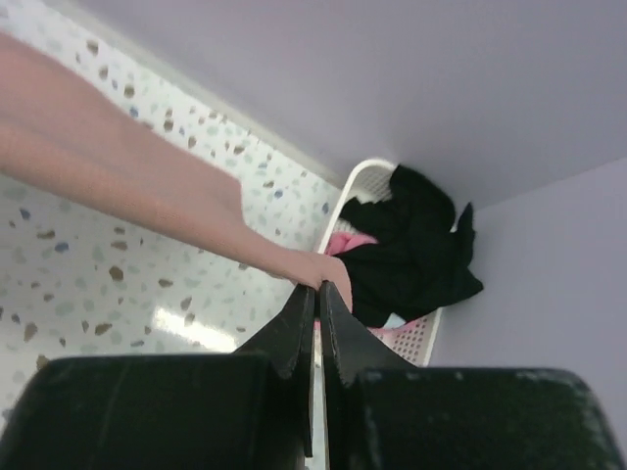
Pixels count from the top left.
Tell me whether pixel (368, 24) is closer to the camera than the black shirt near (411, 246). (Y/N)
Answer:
Y
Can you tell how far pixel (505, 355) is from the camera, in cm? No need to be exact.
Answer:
51 centimeters
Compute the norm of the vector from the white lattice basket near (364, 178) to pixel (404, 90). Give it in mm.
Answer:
193 millimeters
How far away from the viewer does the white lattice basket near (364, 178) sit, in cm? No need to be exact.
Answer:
68 centimeters
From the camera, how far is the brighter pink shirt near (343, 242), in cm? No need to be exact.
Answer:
65 centimeters
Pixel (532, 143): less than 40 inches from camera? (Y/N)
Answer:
Y
